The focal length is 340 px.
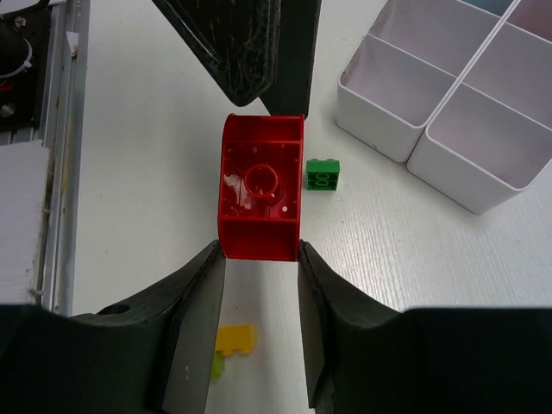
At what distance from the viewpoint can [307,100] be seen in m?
0.156

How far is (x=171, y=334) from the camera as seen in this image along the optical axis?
6.9 centimetres

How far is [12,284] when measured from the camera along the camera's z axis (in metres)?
0.360

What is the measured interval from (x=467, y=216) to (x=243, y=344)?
25.3 centimetres

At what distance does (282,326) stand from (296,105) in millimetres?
231

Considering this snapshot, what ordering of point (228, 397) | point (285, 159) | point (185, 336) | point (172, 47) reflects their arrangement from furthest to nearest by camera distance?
point (172, 47), point (228, 397), point (285, 159), point (185, 336)

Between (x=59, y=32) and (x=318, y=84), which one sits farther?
(x=59, y=32)

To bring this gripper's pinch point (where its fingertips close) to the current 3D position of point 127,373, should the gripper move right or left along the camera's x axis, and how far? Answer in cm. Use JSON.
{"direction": "left", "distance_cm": 1.8}

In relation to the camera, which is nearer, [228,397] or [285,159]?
[285,159]

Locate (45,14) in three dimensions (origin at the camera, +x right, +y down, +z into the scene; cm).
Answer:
(-33.7, -28.8, 48.7)

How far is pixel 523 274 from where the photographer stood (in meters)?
0.317

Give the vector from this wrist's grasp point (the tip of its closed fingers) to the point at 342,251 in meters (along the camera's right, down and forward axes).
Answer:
(0.073, 0.023, 0.192)

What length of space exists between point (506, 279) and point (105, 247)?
0.410m

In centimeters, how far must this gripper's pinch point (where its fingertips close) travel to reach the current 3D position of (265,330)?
20.0

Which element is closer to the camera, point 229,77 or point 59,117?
point 229,77

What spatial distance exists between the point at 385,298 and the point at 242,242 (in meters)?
0.230

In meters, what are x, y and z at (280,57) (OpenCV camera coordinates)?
(0.002, -0.070, 0.152)

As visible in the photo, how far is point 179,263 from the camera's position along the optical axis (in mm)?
354

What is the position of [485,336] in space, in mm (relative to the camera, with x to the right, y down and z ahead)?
(20, 12, 33)

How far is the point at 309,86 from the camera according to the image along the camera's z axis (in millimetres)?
156

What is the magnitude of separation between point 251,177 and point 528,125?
0.857 ft

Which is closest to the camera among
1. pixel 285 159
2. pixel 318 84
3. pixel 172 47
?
pixel 285 159

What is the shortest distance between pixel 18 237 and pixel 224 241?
36.3 cm

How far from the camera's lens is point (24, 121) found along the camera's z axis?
0.424m

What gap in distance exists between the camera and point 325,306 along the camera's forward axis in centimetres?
8.2

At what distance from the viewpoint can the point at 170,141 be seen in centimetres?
40.4

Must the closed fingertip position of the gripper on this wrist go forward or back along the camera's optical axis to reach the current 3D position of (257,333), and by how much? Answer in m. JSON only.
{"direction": "forward", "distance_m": 0.175}
